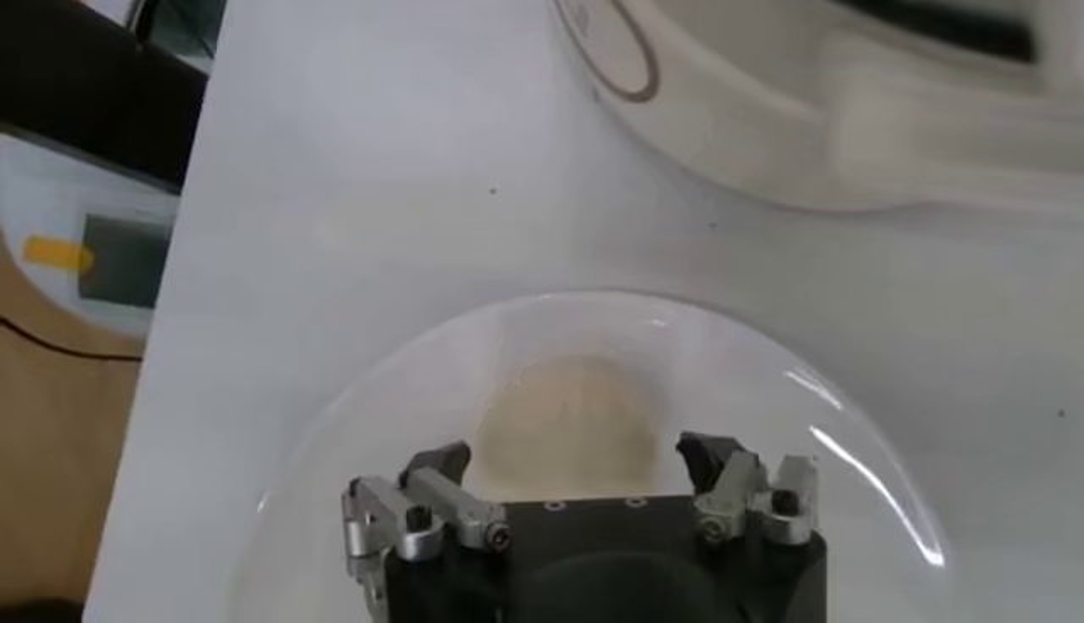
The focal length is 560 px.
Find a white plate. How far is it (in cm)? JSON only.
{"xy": [735, 388], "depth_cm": 25.5}
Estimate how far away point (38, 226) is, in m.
0.773
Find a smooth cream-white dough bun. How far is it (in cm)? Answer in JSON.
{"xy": [566, 435], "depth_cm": 25.2}
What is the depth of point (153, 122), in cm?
66.1
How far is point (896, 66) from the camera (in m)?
0.147
